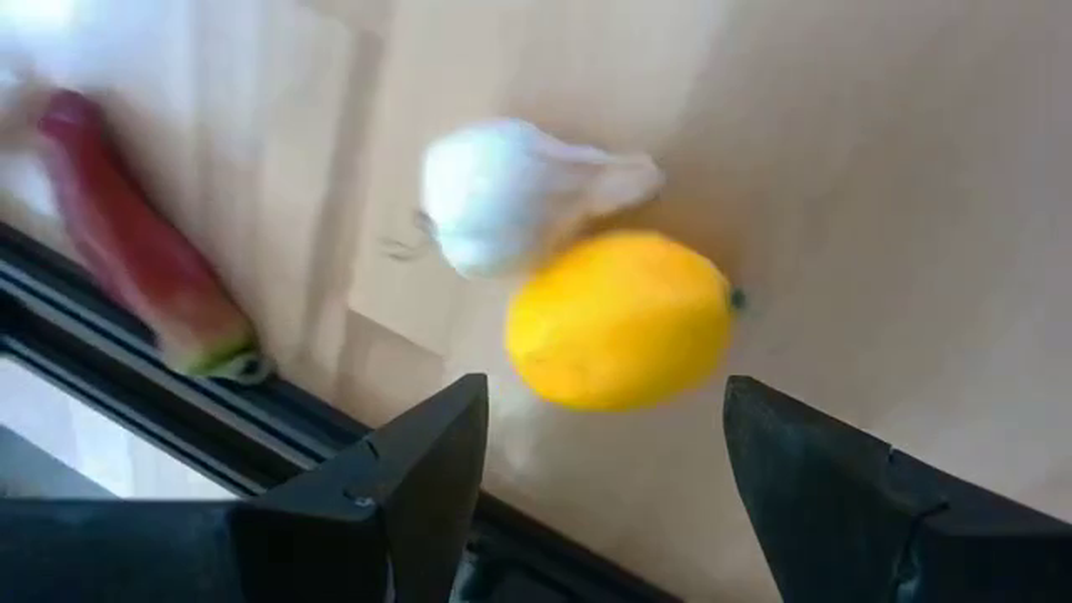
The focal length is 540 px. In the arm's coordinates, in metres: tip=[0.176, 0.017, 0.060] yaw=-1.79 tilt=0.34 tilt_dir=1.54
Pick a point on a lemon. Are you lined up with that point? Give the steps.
Lemon: pixel (620, 322)
Going straight down, the gripper lands at: (623, 331)
Error right in the image ≈ -0.002 m
Error up in the image ≈ 0.003 m
Image right, in the arm's axes = (cos(yaw), sin(yaw)) = (cos(-1.79), sin(-1.79)) = (-0.217, -0.976)
Image up, in the arm's axes = (-sin(yaw), cos(yaw)) = (0.976, -0.217)
Move = error right × image right + error up × image up = -0.002 × (-0.217, -0.976) + 0.003 × (0.976, -0.217) = (0.003, 0.001) m
Goal = tip + move = (0.176, 0.017) + (0.003, 0.001) = (0.179, 0.018) m
Distance to move = √(0.003² + 0.001²) = 0.003 m
Lined up (within 0.02 m)? 0.003 < 0.02, so yes
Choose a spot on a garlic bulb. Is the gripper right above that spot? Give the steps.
Garlic bulb: pixel (501, 191)
Going straight down, the gripper lands at: (623, 331)
Error right in the image ≈ -0.036 m
Error up in the image ≈ 0.033 m
Image right, in the arm's axes = (cos(yaw), sin(yaw)) = (cos(-1.79), sin(-1.79)) = (-0.217, -0.976)
Image up, in the arm's axes = (-sin(yaw), cos(yaw)) = (0.976, -0.217)
Move = error right × image right + error up × image up = -0.036 × (-0.217, -0.976) + 0.033 × (0.976, -0.217) = (0.040, 0.028) m
Goal = tip + move = (0.176, 0.017) + (0.040, 0.028) = (0.216, 0.045) m
Distance to move = √(0.040² + 0.028²) = 0.049 m
Lined up (within 0.02 m)? 0.049 ≥ 0.02, so no
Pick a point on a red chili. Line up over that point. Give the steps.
Red chili: pixel (136, 235)
Going straight down, the gripper lands at: (623, 331)
Error right in the image ≈ -0.212 m
Error up in the image ≈ 0.001 m
Image right, in the arm's axes = (cos(yaw), sin(yaw)) = (cos(-1.79), sin(-1.79)) = (-0.217, -0.976)
Image up, in the arm's axes = (-sin(yaw), cos(yaw)) = (0.976, -0.217)
Move = error right × image right + error up × image up = -0.212 × (-0.217, -0.976) + 0.001 × (0.976, -0.217) = (0.047, 0.207) m
Goal = tip + move = (0.176, 0.017) + (0.047, 0.207) = (0.223, 0.224) m
Distance to move = √(0.047² + 0.207²) = 0.212 m
Already lined up (within 0.02 m)? 0.212 ≥ 0.02, so no
